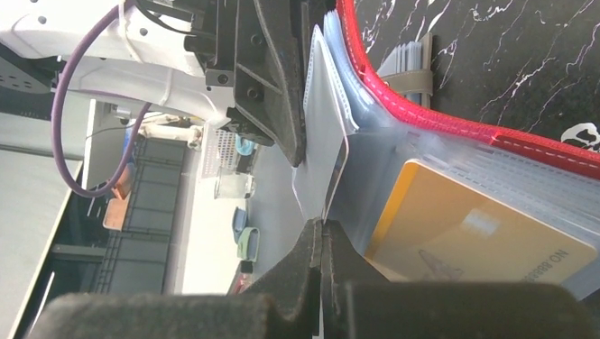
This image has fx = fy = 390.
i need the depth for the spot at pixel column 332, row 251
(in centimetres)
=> 10.3
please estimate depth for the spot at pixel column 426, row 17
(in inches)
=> 14.3
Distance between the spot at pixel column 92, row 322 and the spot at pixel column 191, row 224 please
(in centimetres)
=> 269.6
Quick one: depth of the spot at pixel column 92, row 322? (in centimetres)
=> 3.3
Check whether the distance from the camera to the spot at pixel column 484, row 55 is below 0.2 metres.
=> No.
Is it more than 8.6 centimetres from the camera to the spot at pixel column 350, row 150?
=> Yes.
